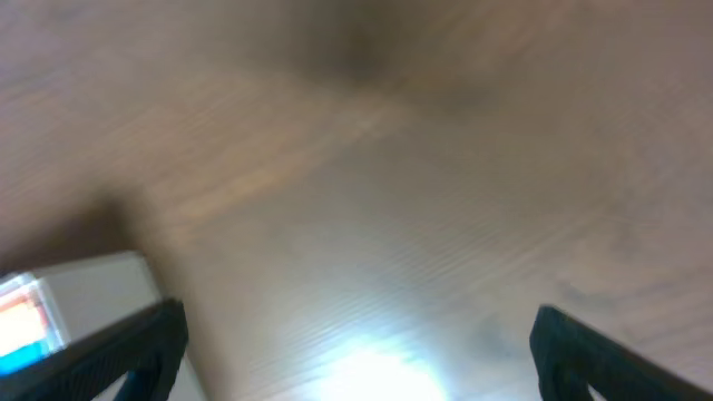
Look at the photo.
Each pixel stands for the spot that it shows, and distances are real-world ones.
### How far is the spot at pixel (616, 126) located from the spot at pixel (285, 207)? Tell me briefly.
My estimate is 10.8 in.

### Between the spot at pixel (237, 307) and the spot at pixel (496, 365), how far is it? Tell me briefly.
It comes to 8.7 in.

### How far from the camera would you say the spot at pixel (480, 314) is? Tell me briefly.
Roughly 11.4 in from the viewpoint.

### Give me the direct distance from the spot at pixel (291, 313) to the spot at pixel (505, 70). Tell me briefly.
Best guess: 10.5 in.

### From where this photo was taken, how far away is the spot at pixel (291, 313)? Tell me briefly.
Somewhere near 12.1 in.

